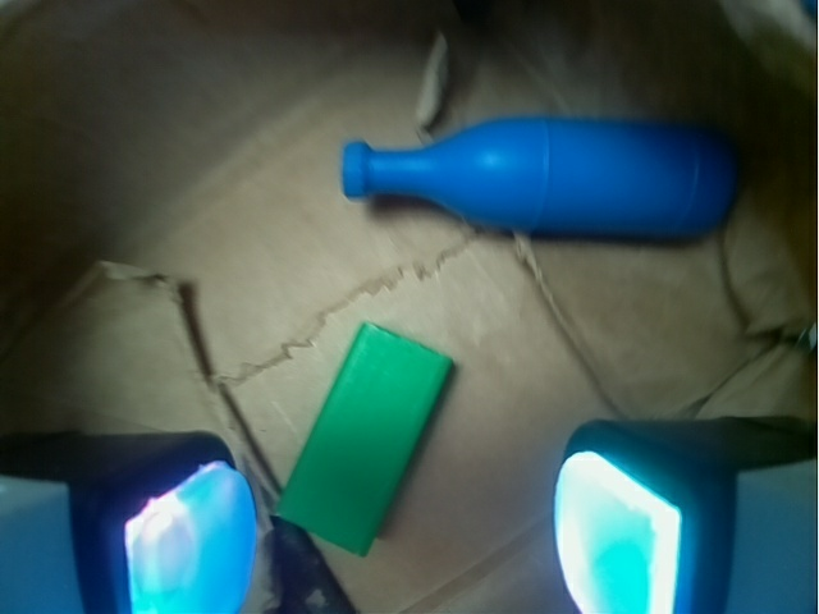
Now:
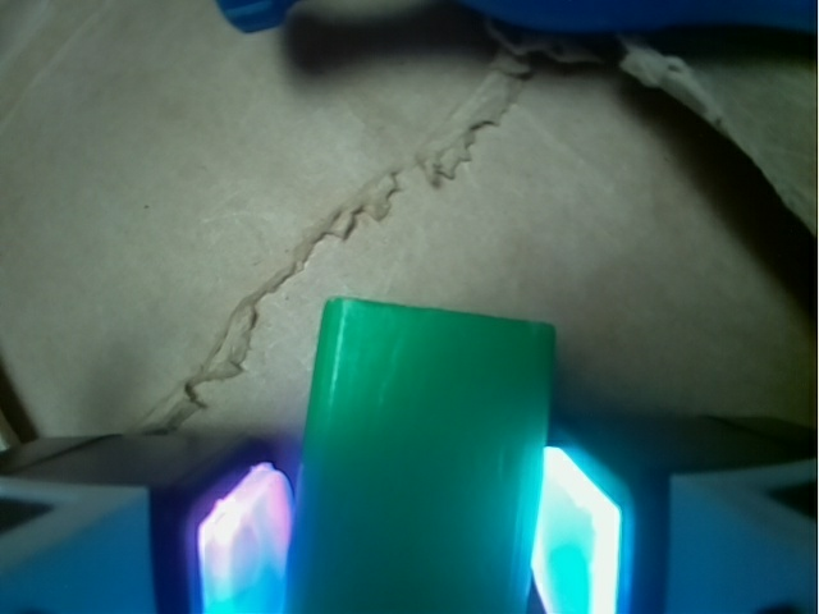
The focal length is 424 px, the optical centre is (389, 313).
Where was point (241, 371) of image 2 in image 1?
[311, 345]
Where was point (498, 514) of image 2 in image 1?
[405, 421]
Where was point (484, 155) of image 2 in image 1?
[446, 269]
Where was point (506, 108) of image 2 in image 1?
[462, 249]
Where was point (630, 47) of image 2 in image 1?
[516, 237]
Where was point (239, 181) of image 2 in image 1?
[331, 258]
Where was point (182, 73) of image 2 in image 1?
[315, 200]
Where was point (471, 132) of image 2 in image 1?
[442, 257]
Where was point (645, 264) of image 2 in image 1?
[510, 335]
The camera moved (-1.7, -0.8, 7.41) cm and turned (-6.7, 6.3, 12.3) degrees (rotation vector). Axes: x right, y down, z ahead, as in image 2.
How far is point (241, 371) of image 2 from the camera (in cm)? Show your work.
Same point in image 1: (311, 345)
Lens distortion: small
With the camera's turn undone = (311, 345) rotated by (6.7, -6.3, -12.3) degrees = (266, 317)
Disparity in y = 317 - 371 = -54 px
Pixels from centre = 317 - 313 = 4 px
Depth = (focal length * move down - pixels from centre * move ahead) / disparity = (424 * (-0.8) - 4 * 7.41) / (-54) = (-339.2 - 29.64) / (-54) = -368.84 / (-54) = 6.8 cm
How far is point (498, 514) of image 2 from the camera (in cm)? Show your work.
Same point in image 1: (405, 421)
Lens distortion: small
With the camera's turn undone = (405, 421) rotated by (6.7, -6.3, -12.3) degrees = (376, 369)
Disparity in y = 369 - 514 = -145 px
Pixels from centre = 369 - 313 = 56 px
Depth = (focal length * move down - pixels from centre * move ahead) / disparity = (424 * (-0.8) - 56 * 7.41) / (-145) = (-339.2 - 414.96) / (-145) = -754.16 / (-145) = 5.2 cm
